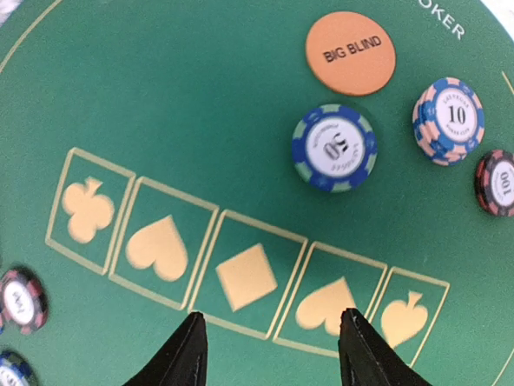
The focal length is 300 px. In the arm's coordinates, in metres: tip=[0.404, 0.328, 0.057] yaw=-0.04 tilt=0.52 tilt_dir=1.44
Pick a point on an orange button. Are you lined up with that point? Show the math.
Orange button: at (350, 50)
Spot straight below the gripper: (268, 288)
Gap right in the picture: about 0.044 m
Gap up in the picture: about 0.119 m
Picture right, in the arm's axes = (cos(yaw), sin(yaw)) = (cos(-0.04), sin(-0.04)) = (0.999, -0.040)
Picture up, in the arm's axes = (-sin(yaw), cos(yaw)) = (0.040, 0.999)
Move = gap right * picture right + gap up * picture up = 0.044 * (0.999, -0.040) + 0.119 * (0.040, 0.999) = (0.049, 0.117) m
Target = tip + move = (0.404, 0.328) + (0.049, 0.117) = (0.453, 0.445) m
Length of the move = sqrt(0.049^2 + 0.117^2) = 0.127 m
Lined up (within 0.02 m)? 0.127 >= 0.02, so no
